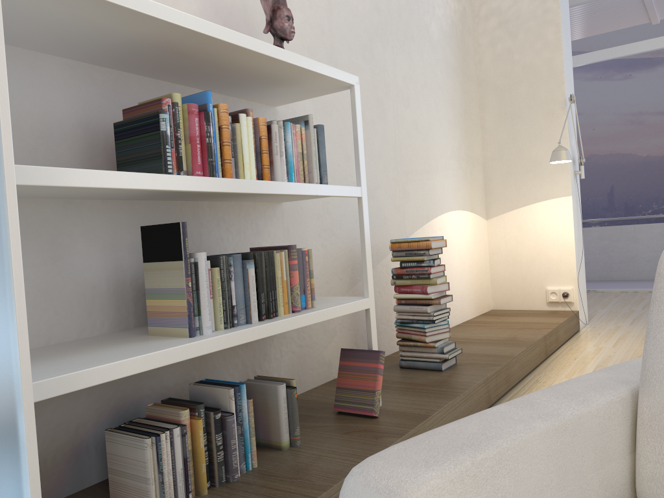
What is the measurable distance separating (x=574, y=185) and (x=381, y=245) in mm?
2162

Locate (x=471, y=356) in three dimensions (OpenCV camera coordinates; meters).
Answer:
(0.79, 0.61, 3.25)

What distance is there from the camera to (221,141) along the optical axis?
5.95 ft

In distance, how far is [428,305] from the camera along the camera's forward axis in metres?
3.00

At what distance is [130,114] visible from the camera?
5.63ft

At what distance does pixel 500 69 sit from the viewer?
487cm

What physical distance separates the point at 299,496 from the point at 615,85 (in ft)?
39.1

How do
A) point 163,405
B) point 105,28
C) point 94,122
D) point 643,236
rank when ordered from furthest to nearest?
point 643,236 → point 94,122 → point 163,405 → point 105,28

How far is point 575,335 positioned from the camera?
446 cm

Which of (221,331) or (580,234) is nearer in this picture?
(221,331)

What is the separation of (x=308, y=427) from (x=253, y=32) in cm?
171

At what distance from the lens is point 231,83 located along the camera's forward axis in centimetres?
223

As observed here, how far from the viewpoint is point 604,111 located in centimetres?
1134

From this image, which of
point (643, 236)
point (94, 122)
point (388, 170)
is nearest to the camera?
point (94, 122)

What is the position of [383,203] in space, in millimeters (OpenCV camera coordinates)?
(313, -273, 3487)

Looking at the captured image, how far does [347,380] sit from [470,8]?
380 cm

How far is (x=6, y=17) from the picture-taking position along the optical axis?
1474 millimetres

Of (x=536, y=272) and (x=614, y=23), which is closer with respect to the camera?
(x=536, y=272)

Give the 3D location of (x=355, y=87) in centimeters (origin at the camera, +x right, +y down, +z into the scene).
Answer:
(10, -67, 238)

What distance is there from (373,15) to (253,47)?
1.86 m

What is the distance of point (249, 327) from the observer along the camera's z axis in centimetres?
181

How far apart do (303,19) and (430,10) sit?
5.57 feet

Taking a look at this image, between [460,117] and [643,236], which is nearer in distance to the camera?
[460,117]
